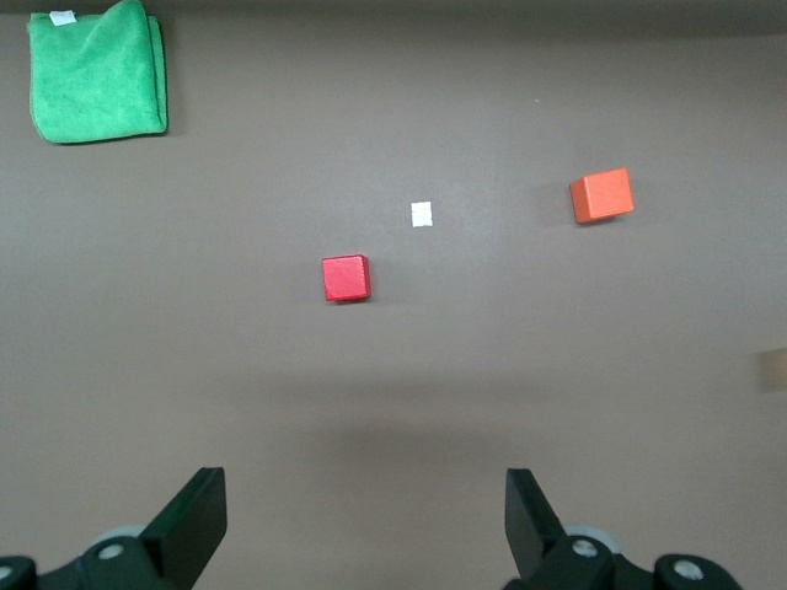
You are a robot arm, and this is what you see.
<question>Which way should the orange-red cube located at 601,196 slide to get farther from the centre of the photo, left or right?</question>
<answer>right</answer>
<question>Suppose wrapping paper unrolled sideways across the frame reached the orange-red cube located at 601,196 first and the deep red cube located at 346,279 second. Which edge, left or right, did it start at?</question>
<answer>right</answer>
